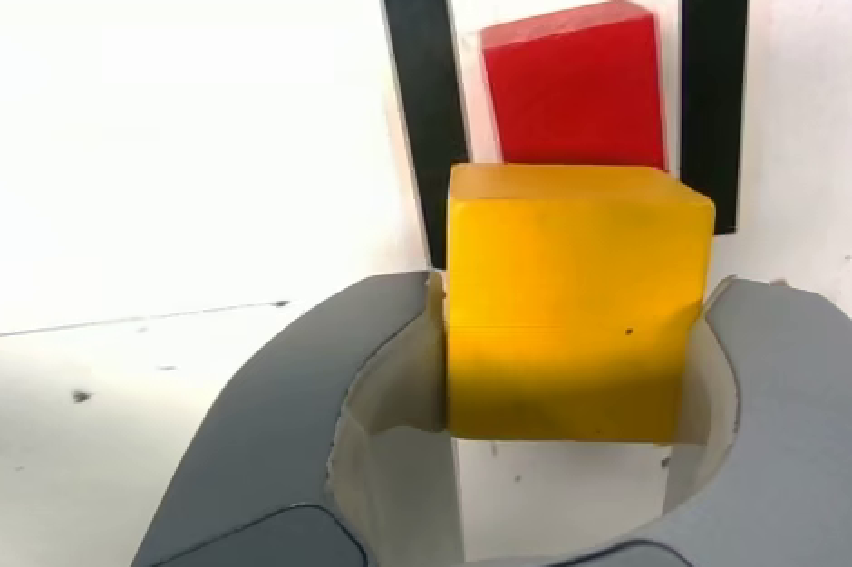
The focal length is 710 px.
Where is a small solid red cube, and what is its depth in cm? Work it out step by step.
Pixel: (571, 76)
Opposite edges: (490, 93), (660, 82)
Apparent size = sqrt((660 - 490)^2 + (93 - 82)^2) = 170 px
Real size: about 3.8 cm
Distance = focal length * real size / apparent size = 710 * 3.8 / 170 = 15.9 cm
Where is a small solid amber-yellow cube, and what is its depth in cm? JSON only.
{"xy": [577, 270], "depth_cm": 10.8}
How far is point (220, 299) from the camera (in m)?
0.24
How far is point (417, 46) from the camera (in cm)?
19.7
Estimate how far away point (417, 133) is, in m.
0.21
